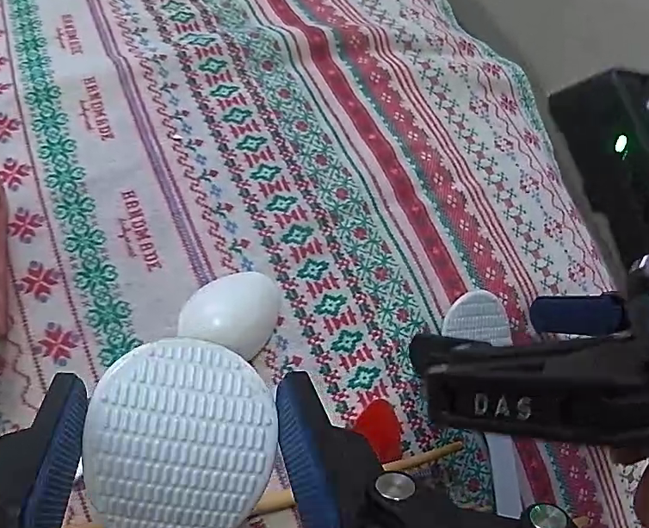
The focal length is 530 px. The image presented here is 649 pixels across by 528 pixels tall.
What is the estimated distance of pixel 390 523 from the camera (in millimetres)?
73

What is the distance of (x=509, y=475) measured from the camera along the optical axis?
0.757 ft

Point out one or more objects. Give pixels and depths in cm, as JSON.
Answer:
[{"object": "white rice paddle", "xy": [176, 456], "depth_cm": 10.7}]

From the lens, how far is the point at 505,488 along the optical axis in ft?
0.748

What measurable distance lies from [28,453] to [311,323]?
0.536 ft

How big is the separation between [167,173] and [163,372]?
14.6 centimetres

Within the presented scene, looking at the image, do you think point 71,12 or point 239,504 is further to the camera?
point 71,12

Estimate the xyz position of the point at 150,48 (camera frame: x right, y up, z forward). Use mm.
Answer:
(-94, 124, 272)

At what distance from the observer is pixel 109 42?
0.267 metres

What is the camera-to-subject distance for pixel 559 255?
0.992 feet

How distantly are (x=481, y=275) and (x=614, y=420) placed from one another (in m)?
0.155

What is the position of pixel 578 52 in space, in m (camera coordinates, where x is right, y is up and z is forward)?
(0.411, 0.308, 0.703)

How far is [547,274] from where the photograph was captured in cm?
29.3

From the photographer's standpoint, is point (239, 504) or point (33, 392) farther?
point (33, 392)

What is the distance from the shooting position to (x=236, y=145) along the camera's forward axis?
0.257 m

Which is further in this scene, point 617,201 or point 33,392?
point 33,392

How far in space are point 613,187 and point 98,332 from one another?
0.192 m

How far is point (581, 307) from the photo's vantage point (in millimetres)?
242
